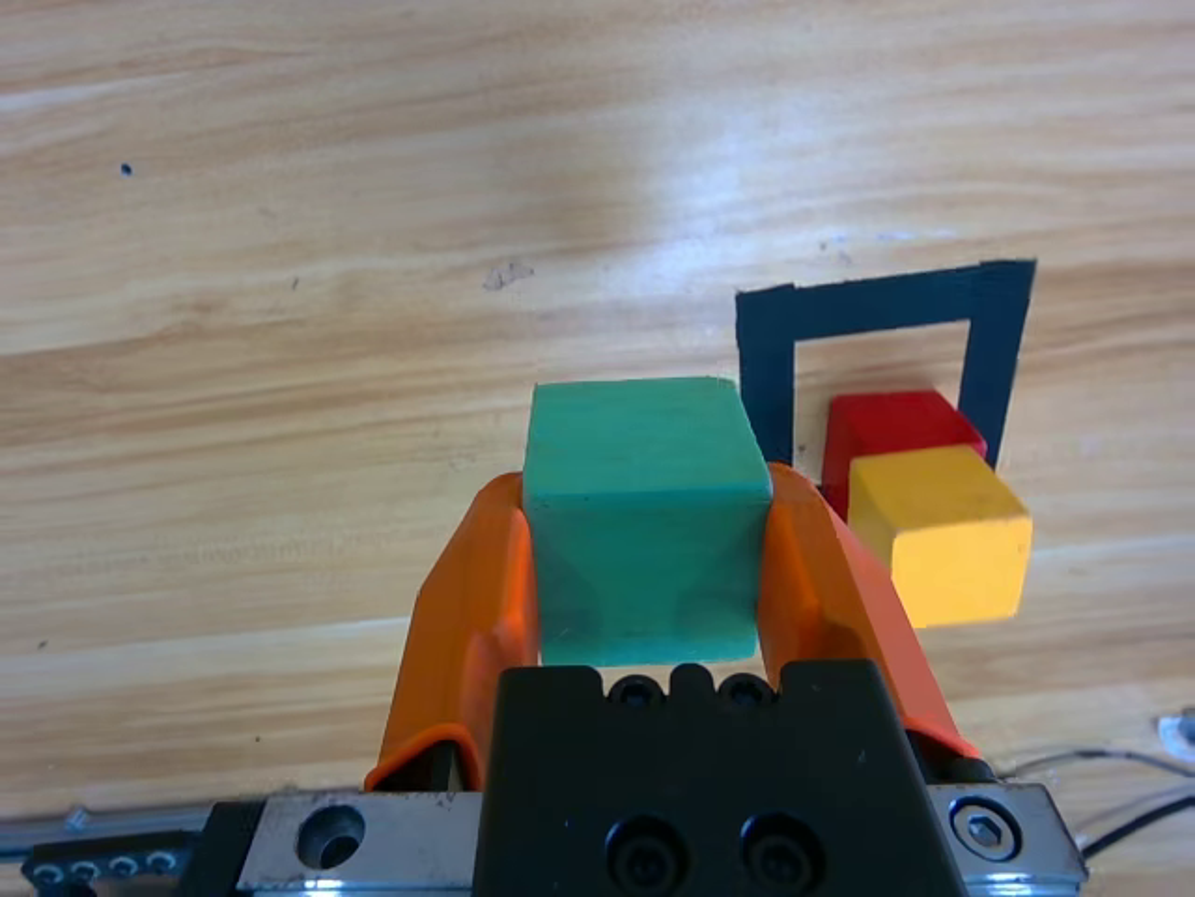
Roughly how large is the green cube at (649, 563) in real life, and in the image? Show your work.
True size ≈ 5.4 cm
Endpoints: (642, 381), (654, 664)
Apparent size = √((654 - 642)² + (664 - 381)²) = 283 px
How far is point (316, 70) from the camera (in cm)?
21.4
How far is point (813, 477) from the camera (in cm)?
29.0
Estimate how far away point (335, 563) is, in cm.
30.8
